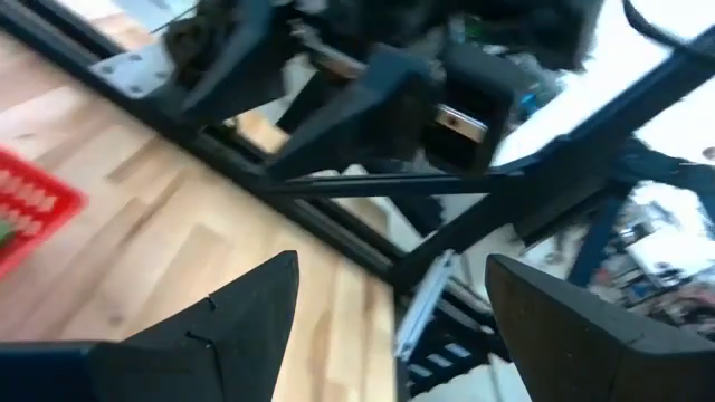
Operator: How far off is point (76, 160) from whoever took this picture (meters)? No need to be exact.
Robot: Approximately 0.30 m
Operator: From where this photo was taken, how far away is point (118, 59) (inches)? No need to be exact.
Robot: Approximately 15 in
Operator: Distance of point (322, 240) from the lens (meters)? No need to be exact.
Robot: Approximately 0.46 m
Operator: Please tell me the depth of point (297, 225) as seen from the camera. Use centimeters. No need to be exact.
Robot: Approximately 44 cm
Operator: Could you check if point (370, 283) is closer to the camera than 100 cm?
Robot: Yes
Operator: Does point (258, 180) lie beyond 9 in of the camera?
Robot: Yes
